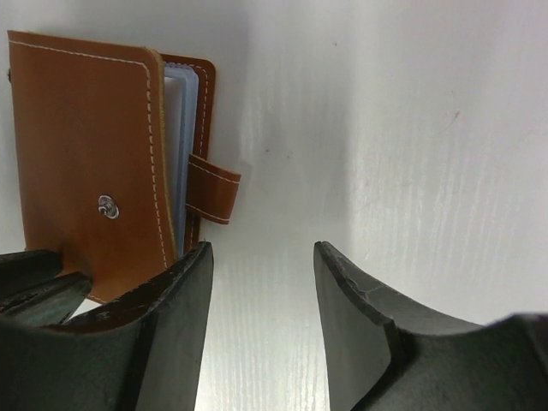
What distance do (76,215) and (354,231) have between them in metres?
0.112

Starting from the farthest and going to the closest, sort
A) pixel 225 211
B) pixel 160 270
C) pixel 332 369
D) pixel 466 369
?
pixel 225 211
pixel 160 270
pixel 332 369
pixel 466 369

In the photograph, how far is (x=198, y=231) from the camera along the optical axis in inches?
6.33

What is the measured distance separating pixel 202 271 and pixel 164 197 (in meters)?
0.027

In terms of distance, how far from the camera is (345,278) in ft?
0.333

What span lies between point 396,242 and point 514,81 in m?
0.078

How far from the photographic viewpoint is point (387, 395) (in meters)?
0.061

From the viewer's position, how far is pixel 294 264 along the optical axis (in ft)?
0.547

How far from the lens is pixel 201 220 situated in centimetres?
16.0

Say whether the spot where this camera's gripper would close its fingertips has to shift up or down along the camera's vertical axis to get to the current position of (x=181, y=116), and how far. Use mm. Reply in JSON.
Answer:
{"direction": "up", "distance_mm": 49}

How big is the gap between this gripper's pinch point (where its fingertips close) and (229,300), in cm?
3.9

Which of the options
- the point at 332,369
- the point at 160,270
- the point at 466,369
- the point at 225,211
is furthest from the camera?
the point at 225,211

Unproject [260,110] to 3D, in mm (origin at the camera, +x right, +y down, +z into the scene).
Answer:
(-5, -38, 147)

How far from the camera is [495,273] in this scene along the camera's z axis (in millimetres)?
169

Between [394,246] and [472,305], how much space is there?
0.049 meters

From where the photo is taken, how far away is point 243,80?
0.144m

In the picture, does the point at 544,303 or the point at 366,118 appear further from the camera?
the point at 544,303

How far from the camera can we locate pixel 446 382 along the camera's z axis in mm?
47

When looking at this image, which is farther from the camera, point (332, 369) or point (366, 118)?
point (366, 118)

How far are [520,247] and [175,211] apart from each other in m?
0.149

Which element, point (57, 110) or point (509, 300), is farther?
point (509, 300)

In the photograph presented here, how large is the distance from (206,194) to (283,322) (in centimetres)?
7.3

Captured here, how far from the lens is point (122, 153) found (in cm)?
11.8

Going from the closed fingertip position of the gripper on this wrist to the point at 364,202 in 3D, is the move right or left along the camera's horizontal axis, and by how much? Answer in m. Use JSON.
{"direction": "right", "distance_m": 0.043}

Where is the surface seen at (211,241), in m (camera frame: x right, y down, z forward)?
(-0.028, 0.016, 0.163)

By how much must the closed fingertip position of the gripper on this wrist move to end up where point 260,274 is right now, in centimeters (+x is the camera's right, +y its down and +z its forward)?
(-0.1, 1.4, 1.9)

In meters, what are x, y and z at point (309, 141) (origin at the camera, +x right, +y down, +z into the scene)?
(0.014, -0.026, 0.151)
